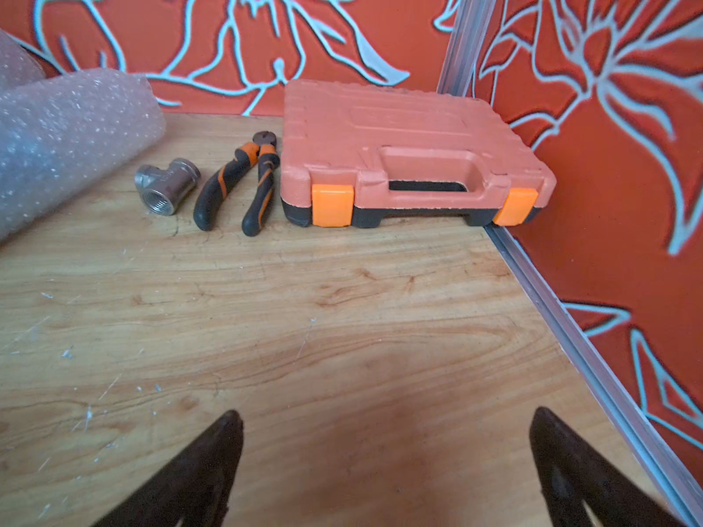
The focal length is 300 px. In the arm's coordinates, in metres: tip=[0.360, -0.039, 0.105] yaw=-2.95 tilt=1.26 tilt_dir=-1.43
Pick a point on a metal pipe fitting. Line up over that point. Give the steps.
Metal pipe fitting: pixel (167, 182)
Where the gripper would land: (362, 485)
Offset right in the image ≈ -0.186 m
Offset up in the image ≈ 0.188 m
Image right, in the arm's axes = (cos(yaw), sin(yaw)) = (cos(-2.95), sin(-2.95)) = (-0.982, -0.190)
Image up, in the arm's axes = (-sin(yaw), cos(yaw)) = (0.190, -0.982)
Move = offset right × image right + offset up × image up = -0.186 × (-0.982, -0.190) + 0.188 × (0.190, -0.982) = (0.218, -0.149) m
Target = tip + move = (0.360, -0.039) + (0.218, -0.149) = (0.578, -0.188) m
Distance to move = √(0.218² + (-0.149)²) = 0.264 m
Lined up before the move (within 0.02 m)? 0.264 ≥ 0.02, so no
